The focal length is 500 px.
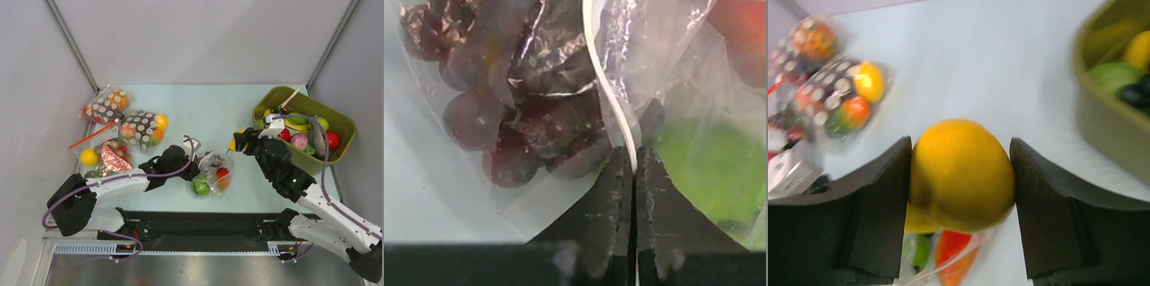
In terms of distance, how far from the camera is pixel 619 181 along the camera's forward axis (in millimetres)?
113

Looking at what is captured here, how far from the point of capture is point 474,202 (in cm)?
21.0

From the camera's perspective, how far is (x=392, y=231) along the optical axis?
20.2 cm

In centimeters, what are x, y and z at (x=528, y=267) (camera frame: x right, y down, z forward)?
(-0.3, 0.8, 3.4)

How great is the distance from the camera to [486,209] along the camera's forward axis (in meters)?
0.212

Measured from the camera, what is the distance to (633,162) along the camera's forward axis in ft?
0.425

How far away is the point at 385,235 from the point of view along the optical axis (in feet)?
0.662

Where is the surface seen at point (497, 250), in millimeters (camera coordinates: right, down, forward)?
(-5, 7, 35)

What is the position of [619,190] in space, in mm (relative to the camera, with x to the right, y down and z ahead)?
(10, 10, 108)

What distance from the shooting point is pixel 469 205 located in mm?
209

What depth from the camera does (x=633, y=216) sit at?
9.8 cm

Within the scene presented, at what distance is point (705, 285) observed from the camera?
0.032 meters
